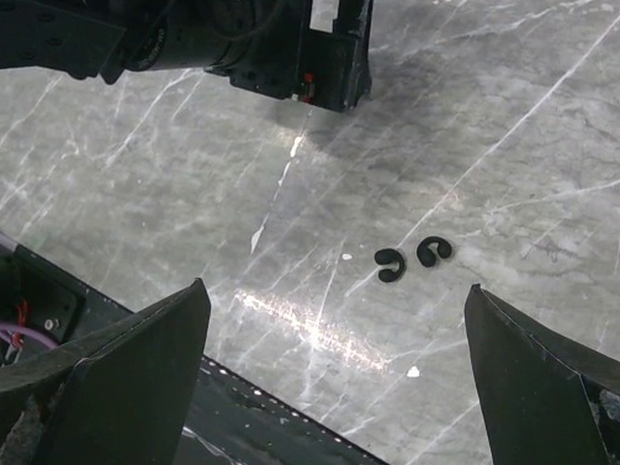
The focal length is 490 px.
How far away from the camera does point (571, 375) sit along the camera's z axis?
0.078 metres

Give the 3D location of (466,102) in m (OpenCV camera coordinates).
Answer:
(0.126, -0.104, 0.381)

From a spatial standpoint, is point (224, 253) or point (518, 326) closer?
point (518, 326)

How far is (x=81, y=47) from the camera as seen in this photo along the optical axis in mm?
221

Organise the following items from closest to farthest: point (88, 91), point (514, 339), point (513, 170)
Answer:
point (514, 339), point (513, 170), point (88, 91)

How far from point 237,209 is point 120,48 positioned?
220 mm

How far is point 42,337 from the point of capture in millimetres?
499

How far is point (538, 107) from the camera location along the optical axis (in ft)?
1.175

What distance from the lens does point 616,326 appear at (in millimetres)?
318

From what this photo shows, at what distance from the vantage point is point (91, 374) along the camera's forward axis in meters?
0.088

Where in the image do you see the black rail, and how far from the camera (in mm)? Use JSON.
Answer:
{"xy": [319, 439], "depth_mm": 392}

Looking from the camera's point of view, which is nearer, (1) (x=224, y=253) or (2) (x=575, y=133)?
(2) (x=575, y=133)

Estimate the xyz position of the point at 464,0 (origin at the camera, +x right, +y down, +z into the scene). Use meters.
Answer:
(0.128, -0.192, 0.392)

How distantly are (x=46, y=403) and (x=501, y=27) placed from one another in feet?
1.330

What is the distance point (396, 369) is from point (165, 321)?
0.288 metres

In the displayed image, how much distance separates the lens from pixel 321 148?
0.426 metres

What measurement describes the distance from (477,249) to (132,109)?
37.4 centimetres

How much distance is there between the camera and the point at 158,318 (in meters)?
0.118
